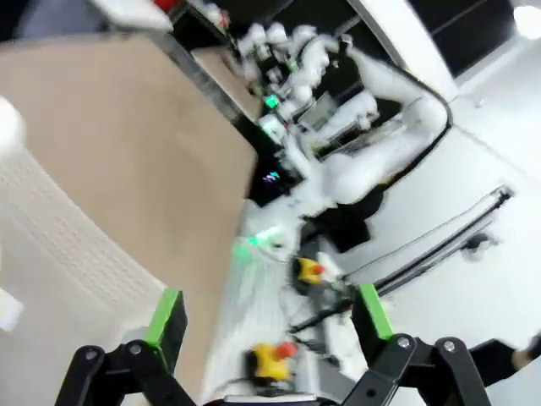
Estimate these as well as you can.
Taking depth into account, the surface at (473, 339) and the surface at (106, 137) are 2.6 m apart.
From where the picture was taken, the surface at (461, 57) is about 4.0 m away.
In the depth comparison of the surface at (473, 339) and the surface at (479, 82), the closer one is the surface at (473, 339).
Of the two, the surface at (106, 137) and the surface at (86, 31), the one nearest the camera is the surface at (106, 137).
